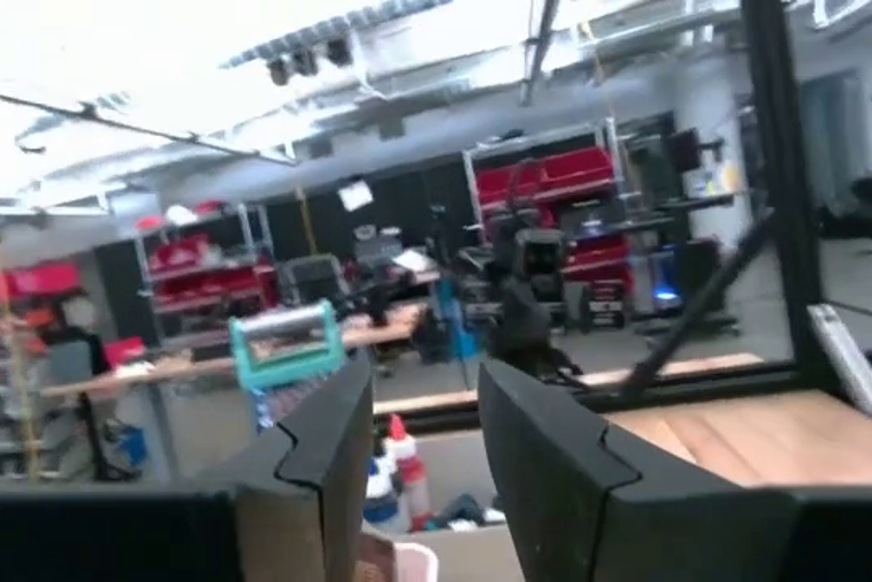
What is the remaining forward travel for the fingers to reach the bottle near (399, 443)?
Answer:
0.34 meters forward.
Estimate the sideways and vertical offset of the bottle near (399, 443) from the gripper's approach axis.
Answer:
0.01 meters right, 0.26 meters down.
